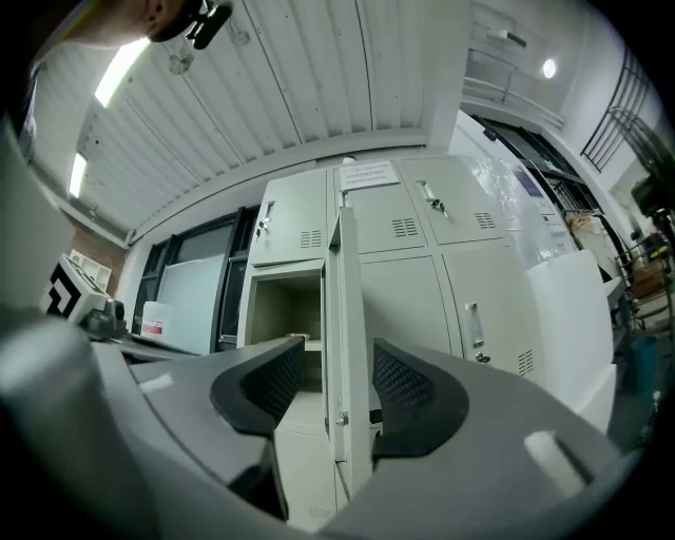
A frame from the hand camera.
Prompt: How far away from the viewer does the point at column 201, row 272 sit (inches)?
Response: ~61.7 in

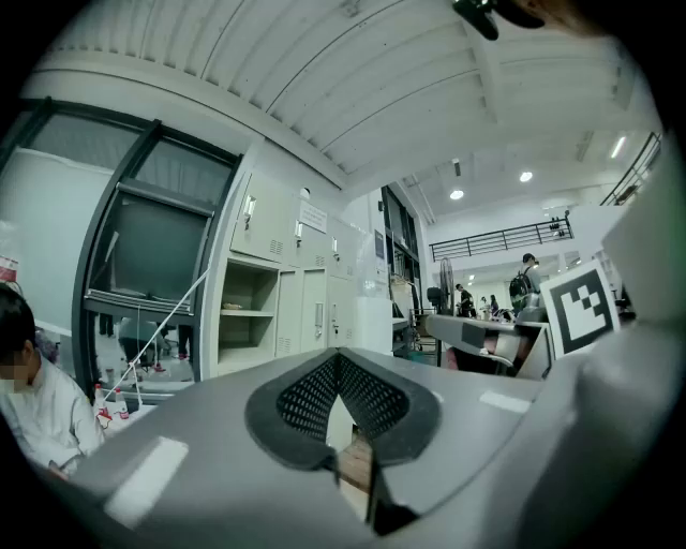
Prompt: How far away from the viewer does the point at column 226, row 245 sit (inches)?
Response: ~22.5 in

